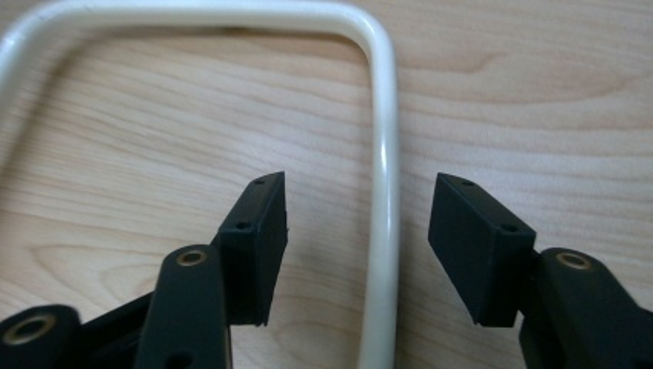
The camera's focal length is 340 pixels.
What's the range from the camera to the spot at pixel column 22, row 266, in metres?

0.123

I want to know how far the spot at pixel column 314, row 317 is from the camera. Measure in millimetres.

108

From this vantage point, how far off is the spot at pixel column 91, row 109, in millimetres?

148

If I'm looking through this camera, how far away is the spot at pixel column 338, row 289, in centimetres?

11.1

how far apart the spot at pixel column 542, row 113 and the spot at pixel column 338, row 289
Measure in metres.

0.104

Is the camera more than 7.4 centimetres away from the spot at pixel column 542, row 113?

yes

